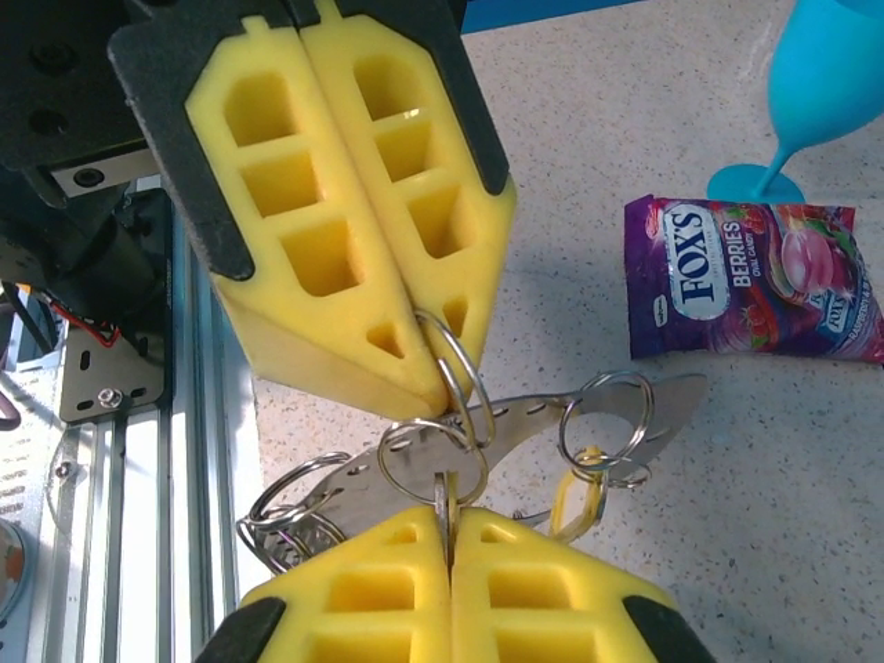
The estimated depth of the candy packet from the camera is 357 mm.
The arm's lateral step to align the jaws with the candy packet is 184 mm to the right.
